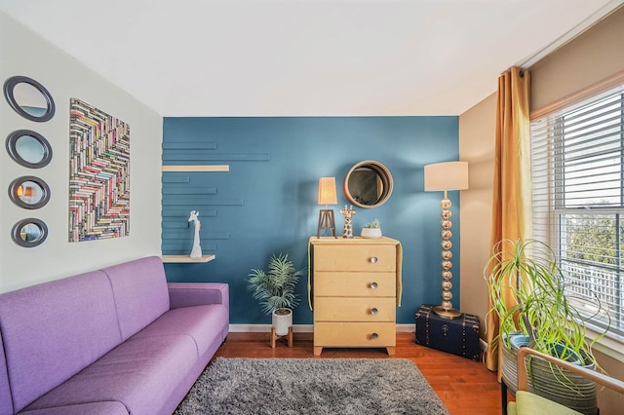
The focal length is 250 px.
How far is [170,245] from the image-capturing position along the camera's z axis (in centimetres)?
289

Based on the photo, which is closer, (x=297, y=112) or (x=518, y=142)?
(x=518, y=142)

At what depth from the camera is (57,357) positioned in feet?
4.22

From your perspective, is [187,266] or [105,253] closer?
[105,253]

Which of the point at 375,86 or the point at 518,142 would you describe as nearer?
the point at 518,142

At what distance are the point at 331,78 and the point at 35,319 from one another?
7.81 feet

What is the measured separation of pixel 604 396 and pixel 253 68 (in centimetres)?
306

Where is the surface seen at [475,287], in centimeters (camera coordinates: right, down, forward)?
(164, 81, 251)

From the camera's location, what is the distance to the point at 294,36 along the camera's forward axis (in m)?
1.57

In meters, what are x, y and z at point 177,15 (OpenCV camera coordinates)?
(-0.75, -1.08, 1.40)

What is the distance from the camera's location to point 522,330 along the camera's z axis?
1.60 meters

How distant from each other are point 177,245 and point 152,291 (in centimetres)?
83

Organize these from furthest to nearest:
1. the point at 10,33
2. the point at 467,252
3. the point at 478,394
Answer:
1. the point at 467,252
2. the point at 478,394
3. the point at 10,33

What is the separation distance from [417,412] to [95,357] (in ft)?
6.74

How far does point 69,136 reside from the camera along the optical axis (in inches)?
69.9

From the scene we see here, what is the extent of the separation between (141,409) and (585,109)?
3024mm

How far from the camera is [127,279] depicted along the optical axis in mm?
1917

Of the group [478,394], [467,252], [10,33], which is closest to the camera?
[10,33]

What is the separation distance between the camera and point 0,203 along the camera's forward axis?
1378mm

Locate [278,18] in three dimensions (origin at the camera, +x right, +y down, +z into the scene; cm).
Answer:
(-19, -108, 142)

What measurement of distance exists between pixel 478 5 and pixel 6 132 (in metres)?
2.70

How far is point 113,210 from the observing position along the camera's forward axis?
2.20m

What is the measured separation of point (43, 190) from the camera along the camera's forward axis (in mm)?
1591
